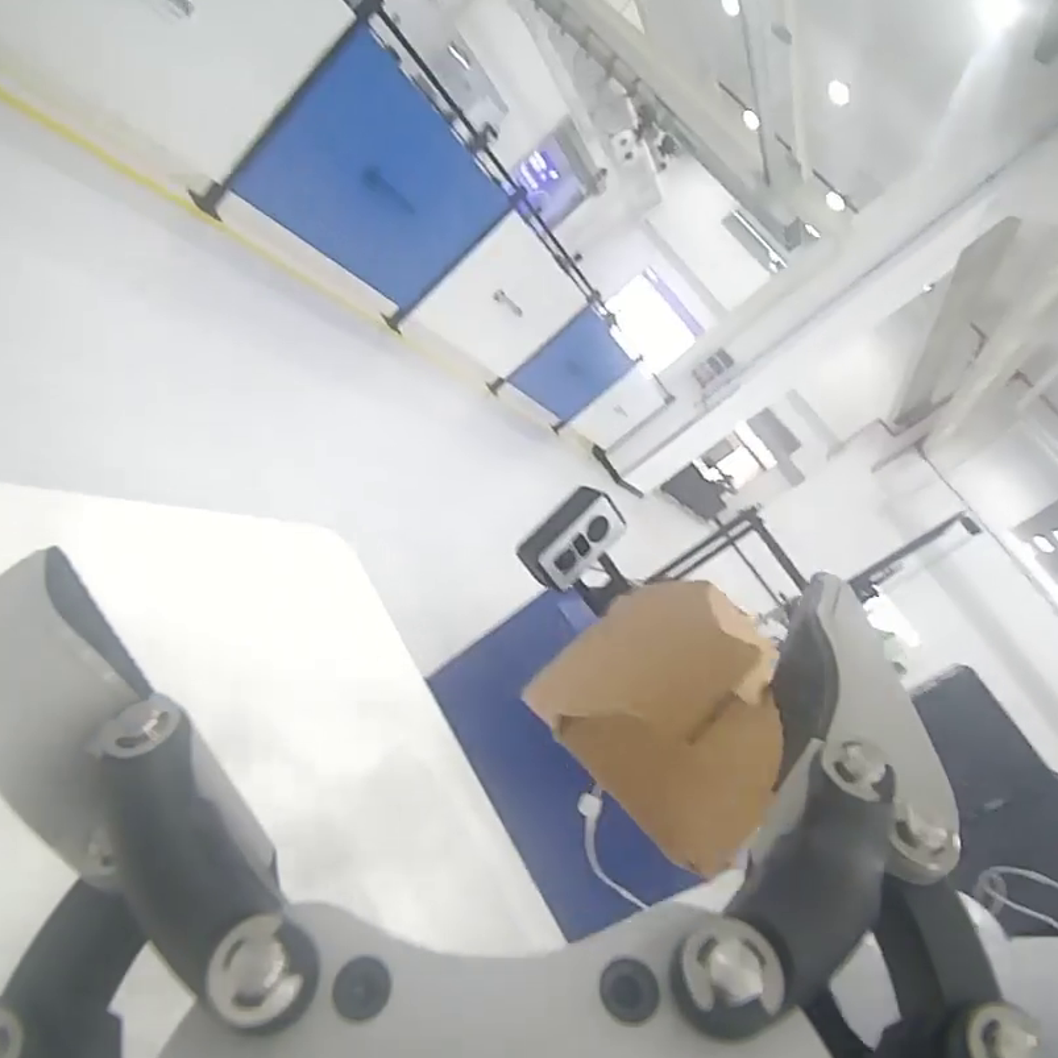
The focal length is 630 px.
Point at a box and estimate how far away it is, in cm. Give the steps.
Pixel: (663, 705)
Endpoints: (608, 794), (765, 640)
Apparent size = sqrt((765 - 608)**2 + (794 - 640)**2) = 220 px
Real size ~ 7.9 cm
Distance from the camera = focal length * real size / apparent size = 630 * 7.9 / 220 = 22.6 cm
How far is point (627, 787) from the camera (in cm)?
22.6
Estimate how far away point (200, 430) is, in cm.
194.7
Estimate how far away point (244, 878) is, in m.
0.07
